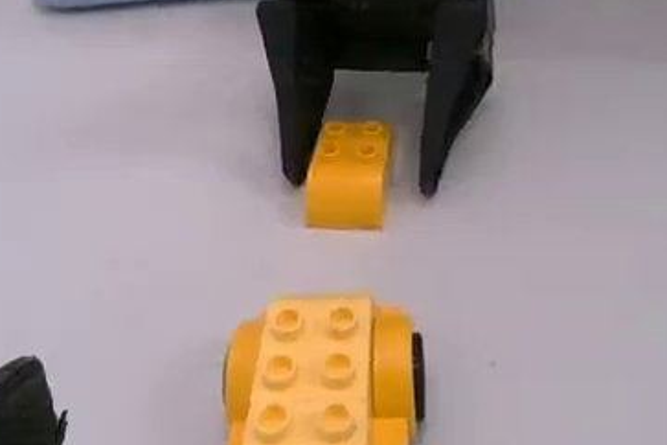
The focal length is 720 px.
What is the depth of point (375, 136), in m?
0.311
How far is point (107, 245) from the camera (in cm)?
29.9
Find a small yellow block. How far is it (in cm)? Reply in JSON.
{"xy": [350, 164], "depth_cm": 29.8}
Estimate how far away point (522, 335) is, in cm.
25.1
